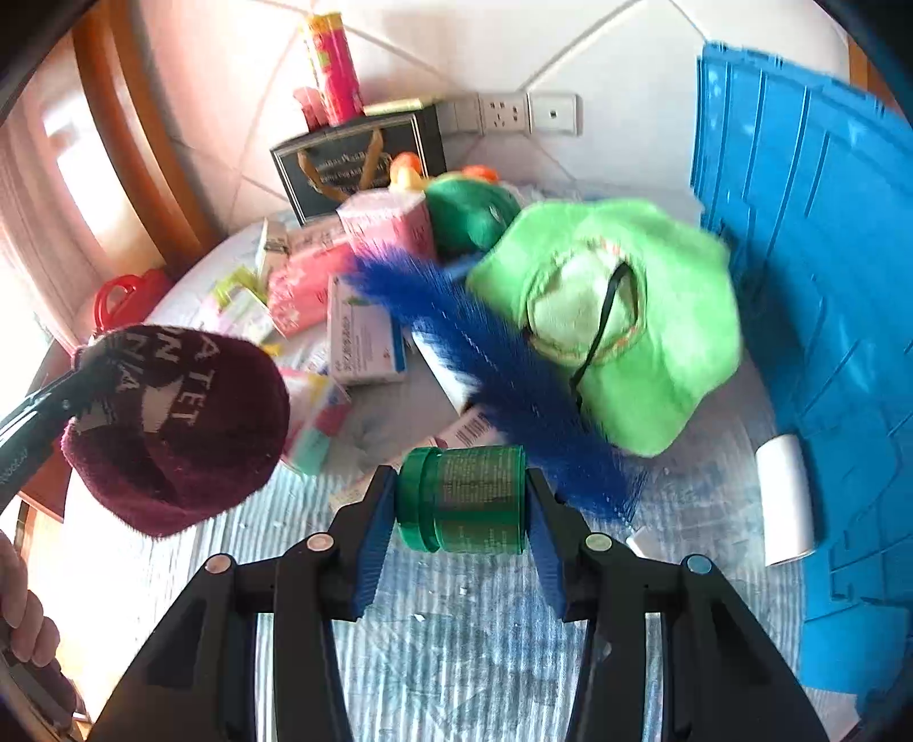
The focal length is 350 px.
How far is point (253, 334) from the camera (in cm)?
37.2
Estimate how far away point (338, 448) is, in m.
0.294
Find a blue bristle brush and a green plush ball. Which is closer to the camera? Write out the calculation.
Blue bristle brush: at (521, 392), depth ≈ 24.7 cm
Green plush ball: at (471, 212), depth ≈ 31.6 cm
Depths: 24.7 < 31.6
Closer: blue bristle brush
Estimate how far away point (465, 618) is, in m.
0.200
